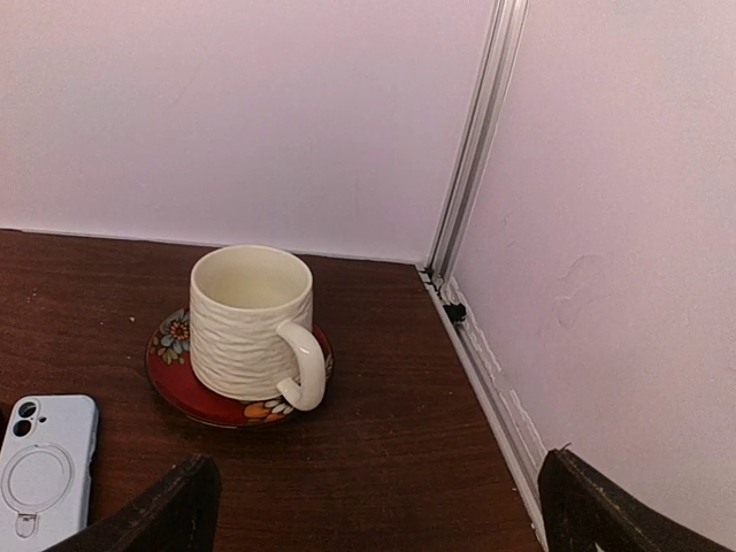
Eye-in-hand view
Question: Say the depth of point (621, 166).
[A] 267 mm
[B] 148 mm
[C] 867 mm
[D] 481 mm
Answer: [A]

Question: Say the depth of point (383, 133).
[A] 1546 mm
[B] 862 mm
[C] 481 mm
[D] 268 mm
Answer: [C]

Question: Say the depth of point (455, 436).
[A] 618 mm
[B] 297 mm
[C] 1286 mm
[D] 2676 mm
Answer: [B]

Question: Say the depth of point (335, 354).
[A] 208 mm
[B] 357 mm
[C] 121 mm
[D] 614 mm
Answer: [B]

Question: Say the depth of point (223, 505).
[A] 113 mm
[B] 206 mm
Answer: [B]

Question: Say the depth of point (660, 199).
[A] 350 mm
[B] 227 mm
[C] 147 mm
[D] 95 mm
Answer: [B]

